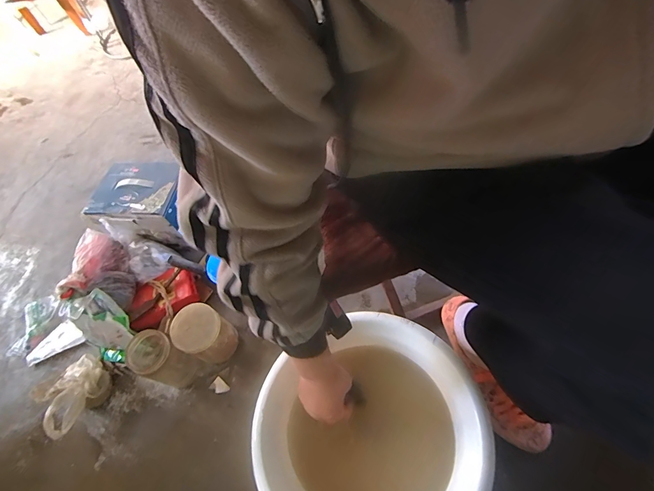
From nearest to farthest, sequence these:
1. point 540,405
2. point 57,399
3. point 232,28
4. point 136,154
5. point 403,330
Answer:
point 232,28, point 540,405, point 403,330, point 57,399, point 136,154

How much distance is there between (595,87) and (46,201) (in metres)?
1.272

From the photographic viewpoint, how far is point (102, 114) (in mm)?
1245

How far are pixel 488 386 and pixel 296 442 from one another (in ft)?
1.088

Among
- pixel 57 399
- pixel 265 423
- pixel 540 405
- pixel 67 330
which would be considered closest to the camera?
pixel 540 405

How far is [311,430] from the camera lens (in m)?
0.618

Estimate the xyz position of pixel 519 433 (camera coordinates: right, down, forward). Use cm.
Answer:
(29.2, 28.5, 54.1)

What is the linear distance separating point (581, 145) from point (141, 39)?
234 mm

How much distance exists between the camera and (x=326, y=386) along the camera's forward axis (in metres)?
0.478

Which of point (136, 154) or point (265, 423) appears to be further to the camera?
point (136, 154)

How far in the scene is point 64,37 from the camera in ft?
5.099

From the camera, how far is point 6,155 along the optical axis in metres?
1.160

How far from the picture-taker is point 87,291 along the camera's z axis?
70.0 centimetres

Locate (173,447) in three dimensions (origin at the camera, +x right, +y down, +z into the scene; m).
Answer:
(-0.270, 0.354, 0.625)

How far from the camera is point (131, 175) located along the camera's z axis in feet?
2.693

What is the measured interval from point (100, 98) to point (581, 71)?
5.051 feet

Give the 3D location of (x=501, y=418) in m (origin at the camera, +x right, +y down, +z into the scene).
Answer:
(0.271, 0.269, 0.552)

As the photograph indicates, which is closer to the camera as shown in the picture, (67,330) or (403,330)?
(403,330)

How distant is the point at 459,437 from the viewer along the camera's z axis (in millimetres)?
488

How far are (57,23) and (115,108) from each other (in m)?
0.762

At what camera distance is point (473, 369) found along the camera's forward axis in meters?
0.570

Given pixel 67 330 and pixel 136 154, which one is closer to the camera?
pixel 67 330

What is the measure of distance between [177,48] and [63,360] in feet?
2.682
